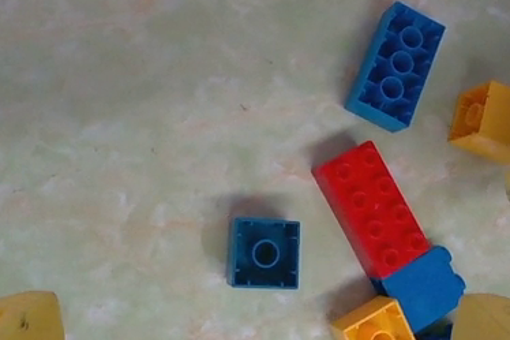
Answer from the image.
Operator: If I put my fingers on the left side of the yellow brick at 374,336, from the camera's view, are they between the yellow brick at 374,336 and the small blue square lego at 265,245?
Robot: yes
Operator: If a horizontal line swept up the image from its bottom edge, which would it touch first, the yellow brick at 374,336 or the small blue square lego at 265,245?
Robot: the yellow brick
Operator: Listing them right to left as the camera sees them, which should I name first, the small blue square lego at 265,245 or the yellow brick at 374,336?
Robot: the yellow brick
